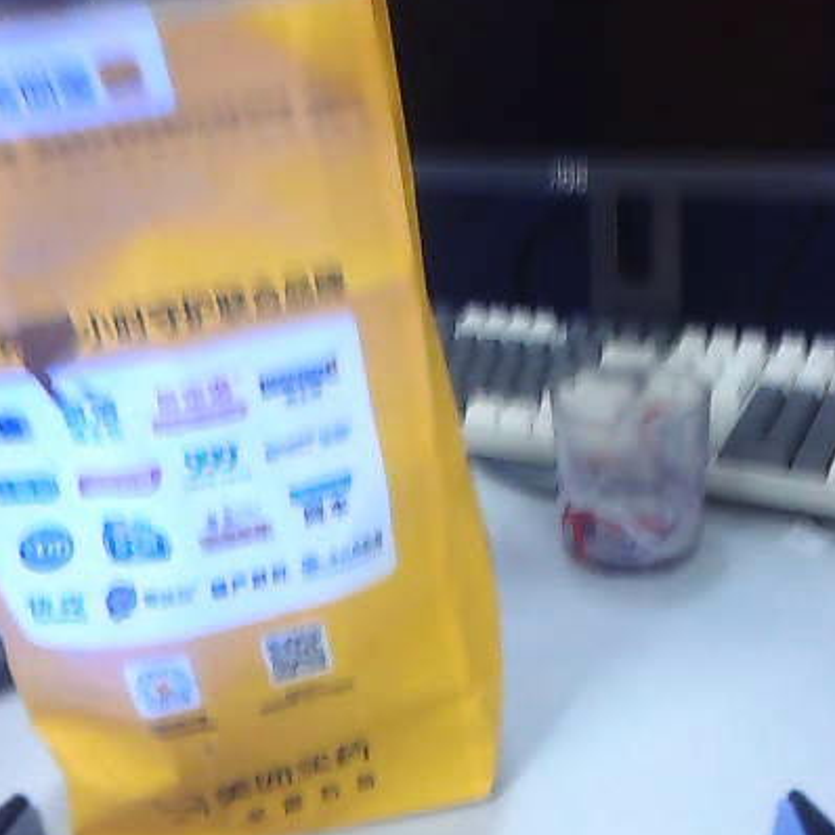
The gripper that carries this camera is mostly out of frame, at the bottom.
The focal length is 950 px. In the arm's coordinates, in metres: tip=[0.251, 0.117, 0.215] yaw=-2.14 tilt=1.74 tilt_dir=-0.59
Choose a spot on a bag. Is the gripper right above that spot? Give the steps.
Bag: at (170, 420)
Going straight down, the gripper lands: below the image
Error right in the image: about -0.084 m
Error up in the image: about 0.167 m
Image right, in the arm's axes = (cos(yaw), sin(yaw)) = (cos(-2.14), sin(-2.14)) = (-0.539, -0.842)
Image up, in the arm's axes = (-sin(yaw), cos(yaw)) = (0.842, -0.539)
Move = error right * image right + error up * image up = -0.084 * (-0.539, -0.842) + 0.167 * (0.842, -0.539) = (0.186, -0.019) m
Target = tip + move = (0.251, 0.117) + (0.186, -0.019) = (0.437, 0.098) m
Distance to move = sqrt(0.186^2 + (-0.019)^2) = 0.187 m
Lined up (within 0.02 m)? 0.187 >= 0.02, so no
